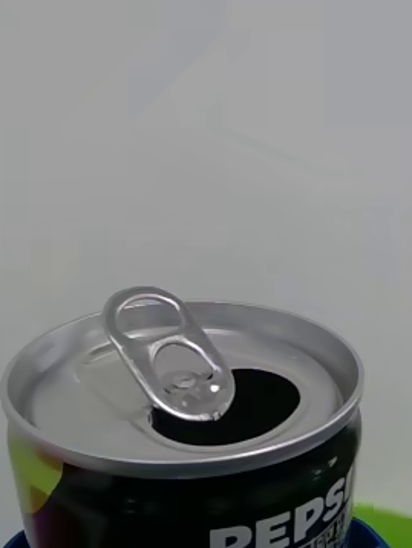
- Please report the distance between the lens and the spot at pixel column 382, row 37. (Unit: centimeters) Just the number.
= 31.9
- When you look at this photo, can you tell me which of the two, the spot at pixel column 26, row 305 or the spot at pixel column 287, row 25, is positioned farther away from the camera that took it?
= spot at pixel column 287, row 25
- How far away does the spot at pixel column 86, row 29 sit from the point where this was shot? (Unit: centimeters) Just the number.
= 23.5
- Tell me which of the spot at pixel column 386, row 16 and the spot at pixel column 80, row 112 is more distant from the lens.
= spot at pixel column 386, row 16
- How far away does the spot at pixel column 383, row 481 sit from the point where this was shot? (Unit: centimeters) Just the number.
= 43.4
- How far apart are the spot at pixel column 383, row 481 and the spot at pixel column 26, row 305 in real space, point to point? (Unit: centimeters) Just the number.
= 31.2
